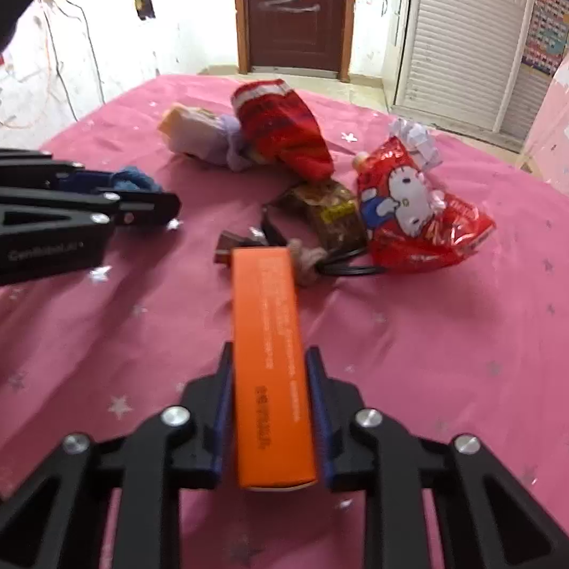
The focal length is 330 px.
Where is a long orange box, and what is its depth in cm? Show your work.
Pixel: (273, 364)
Edge pixels: (234, 369), (306, 366)
Apparent size = √((306 − 234)² + (369 − 366)²) = 72 px
True size ≈ 2.4 cm
Distance from the camera = focal length × true size / apparent size = 330 × 2.4 / 72 = 11.0 cm
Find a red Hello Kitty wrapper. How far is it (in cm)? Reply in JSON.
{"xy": [414, 209], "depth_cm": 13.9}
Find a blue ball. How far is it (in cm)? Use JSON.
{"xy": [137, 180], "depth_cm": 17.0}
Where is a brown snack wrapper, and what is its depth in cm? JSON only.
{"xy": [331, 209], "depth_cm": 16.4}
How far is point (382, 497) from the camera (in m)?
0.052
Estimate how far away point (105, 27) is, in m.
1.104
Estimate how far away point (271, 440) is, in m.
0.092
